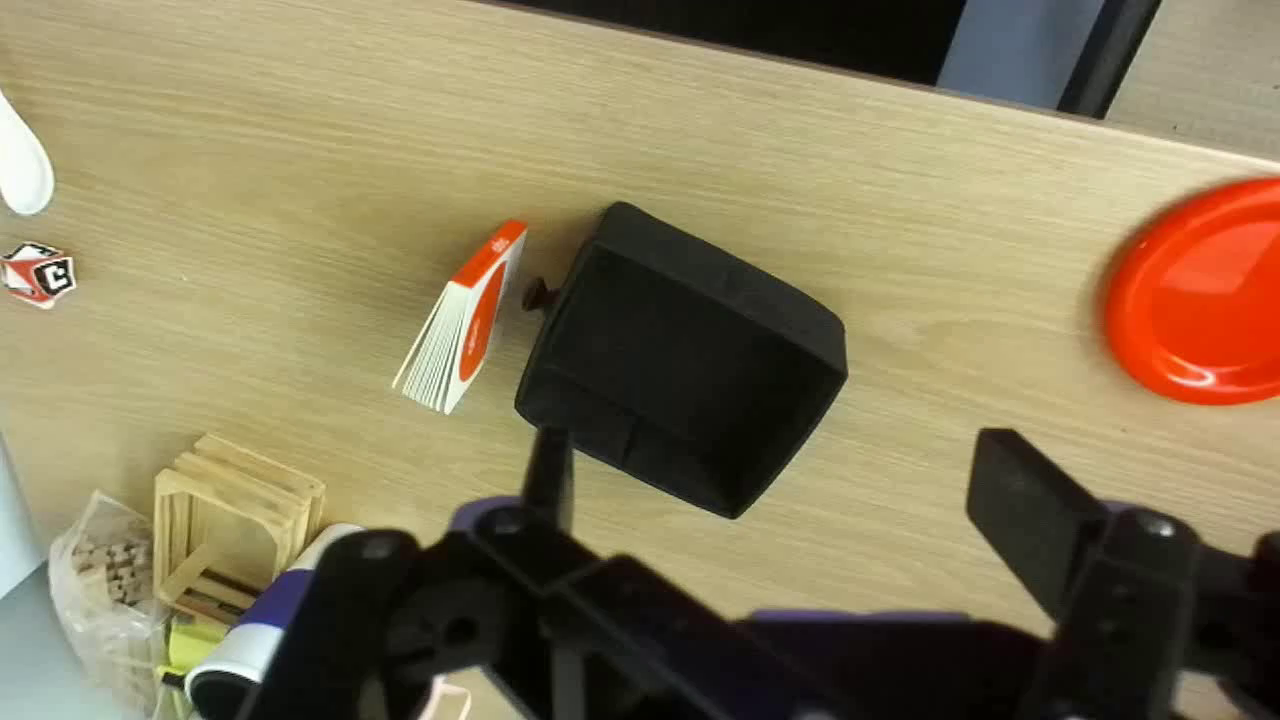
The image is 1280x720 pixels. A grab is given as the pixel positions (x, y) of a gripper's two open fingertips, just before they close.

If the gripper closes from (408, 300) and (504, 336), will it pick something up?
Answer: Yes

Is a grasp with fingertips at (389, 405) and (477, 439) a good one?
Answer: No

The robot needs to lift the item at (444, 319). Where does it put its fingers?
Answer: [[406, 313], [502, 346]]

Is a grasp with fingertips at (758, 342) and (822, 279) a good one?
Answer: Yes

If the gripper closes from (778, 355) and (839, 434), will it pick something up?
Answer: No

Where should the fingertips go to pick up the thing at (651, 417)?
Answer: [[553, 274], [666, 330]]

